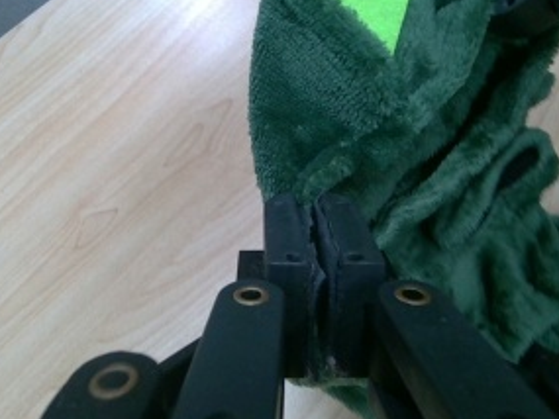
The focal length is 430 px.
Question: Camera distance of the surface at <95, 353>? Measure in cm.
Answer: 21.1 centimetres

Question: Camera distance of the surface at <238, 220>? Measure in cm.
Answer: 23.6 centimetres

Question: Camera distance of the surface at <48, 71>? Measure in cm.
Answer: 29.4 centimetres

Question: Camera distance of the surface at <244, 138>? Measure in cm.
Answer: 25.9 centimetres

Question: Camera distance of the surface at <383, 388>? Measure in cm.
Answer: 7.3 centimetres

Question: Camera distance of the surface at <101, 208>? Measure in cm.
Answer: 24.5 centimetres

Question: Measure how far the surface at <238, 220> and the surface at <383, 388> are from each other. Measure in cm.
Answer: 17.0 centimetres

